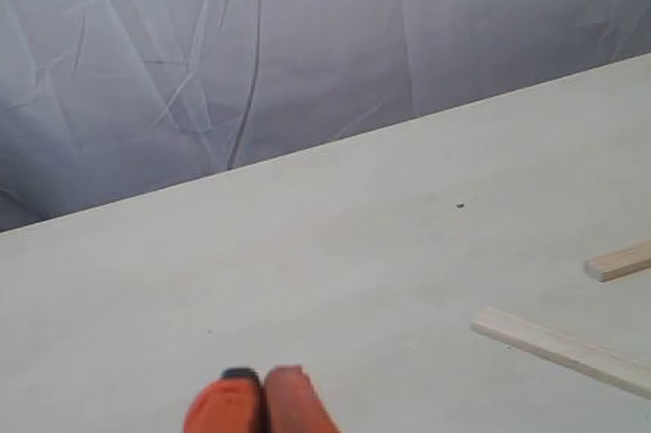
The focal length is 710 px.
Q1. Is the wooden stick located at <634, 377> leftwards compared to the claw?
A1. No

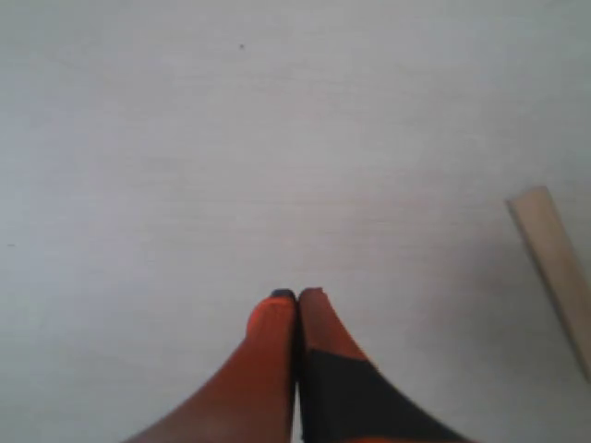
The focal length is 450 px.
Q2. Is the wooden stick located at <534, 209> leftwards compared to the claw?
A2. No

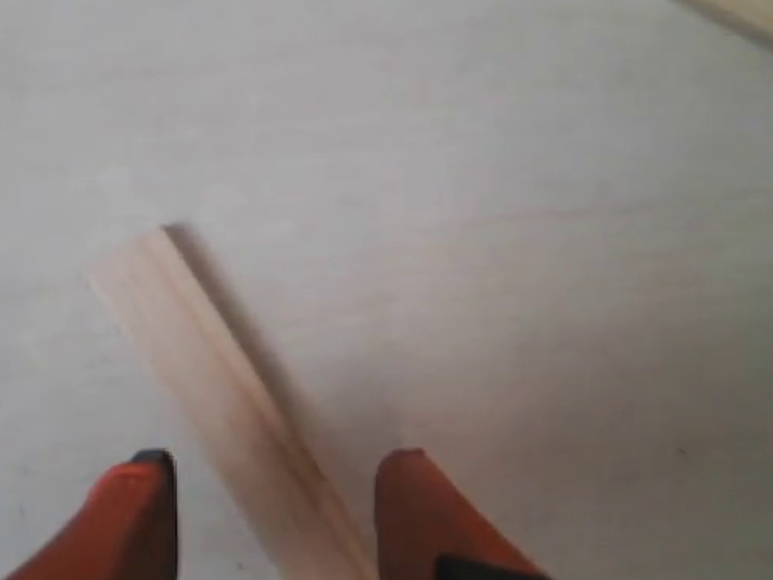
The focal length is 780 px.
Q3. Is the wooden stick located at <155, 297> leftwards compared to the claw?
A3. Yes

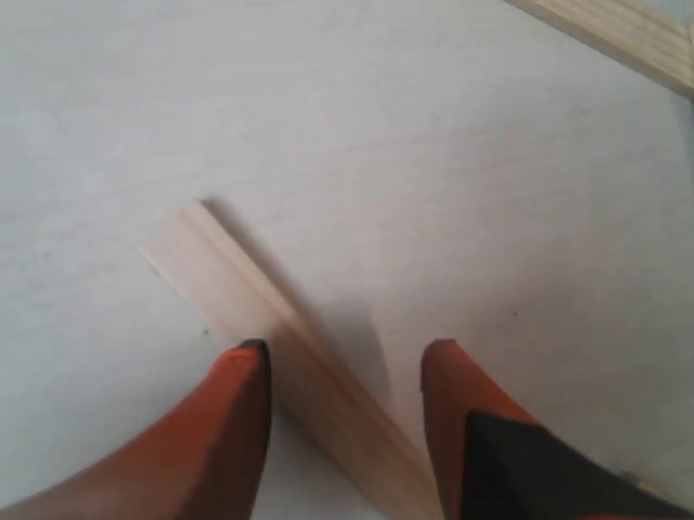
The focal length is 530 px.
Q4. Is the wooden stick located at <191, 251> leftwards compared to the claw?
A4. Yes

